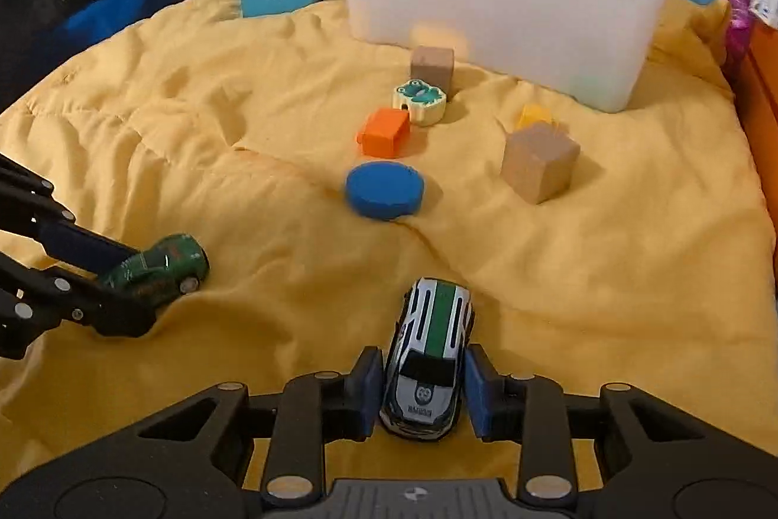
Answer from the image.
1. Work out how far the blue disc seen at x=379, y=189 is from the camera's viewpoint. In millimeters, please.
216mm
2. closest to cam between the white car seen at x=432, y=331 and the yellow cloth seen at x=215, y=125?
the white car
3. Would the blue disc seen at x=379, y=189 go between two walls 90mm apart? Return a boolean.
true
